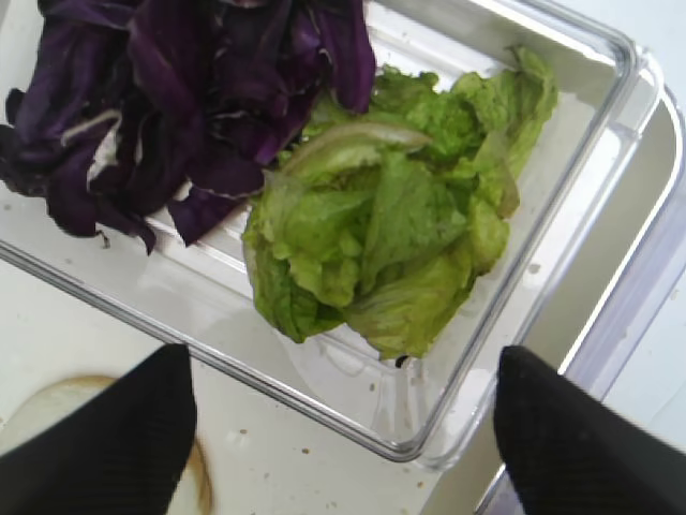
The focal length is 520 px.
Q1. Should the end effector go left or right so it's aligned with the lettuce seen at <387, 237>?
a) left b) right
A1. b) right

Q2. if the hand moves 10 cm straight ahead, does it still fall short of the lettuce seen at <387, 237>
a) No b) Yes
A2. a) No

